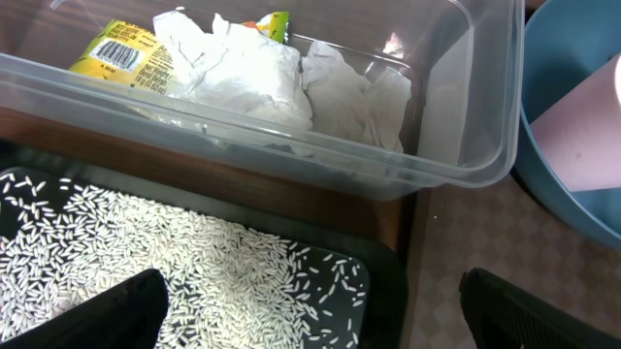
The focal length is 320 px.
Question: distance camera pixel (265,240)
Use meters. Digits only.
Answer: 0.200

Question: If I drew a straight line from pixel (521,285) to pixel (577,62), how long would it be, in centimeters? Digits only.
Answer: 19.7

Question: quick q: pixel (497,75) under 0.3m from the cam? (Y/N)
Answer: Y

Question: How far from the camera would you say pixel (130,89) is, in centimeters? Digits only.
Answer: 12.2

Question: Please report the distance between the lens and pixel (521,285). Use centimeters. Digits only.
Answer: 20.9

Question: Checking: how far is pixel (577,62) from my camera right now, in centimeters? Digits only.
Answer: 26.4

